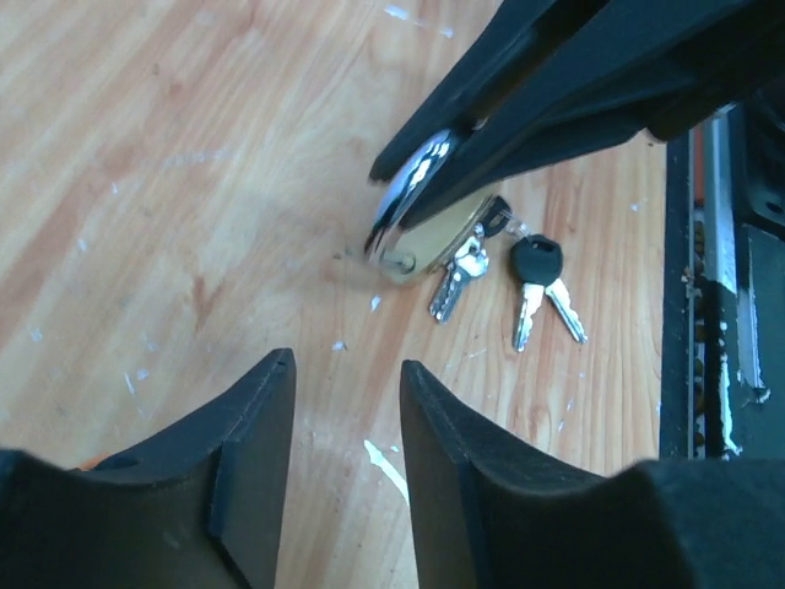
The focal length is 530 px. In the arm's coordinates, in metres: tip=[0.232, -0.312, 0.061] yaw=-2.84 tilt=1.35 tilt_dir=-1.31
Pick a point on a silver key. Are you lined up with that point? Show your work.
Silver key: pixel (469, 266)
Spot straight below the gripper: (312, 417)
Offset right in the picture ~ 0.066 m
Offset up in the picture ~ 0.072 m
Picture right, in the arm's axes = (cos(yaw), sin(yaw)) = (cos(-2.84), sin(-2.84)) = (-0.955, -0.297)
Picture up, in the arm's axes = (-sin(yaw), cos(yaw)) = (0.297, -0.955)
Move = offset right * picture right + offset up * picture up = 0.066 * (-0.955, -0.297) + 0.072 * (0.297, -0.955) = (-0.042, -0.088) m
Target = tip + move = (0.232, -0.312) + (-0.042, -0.088) = (0.190, -0.400) m
Distance to move = sqrt((-0.042)**2 + (-0.088)**2) = 0.098 m
Lined up (within 0.02 m)? 0.098 >= 0.02, so no
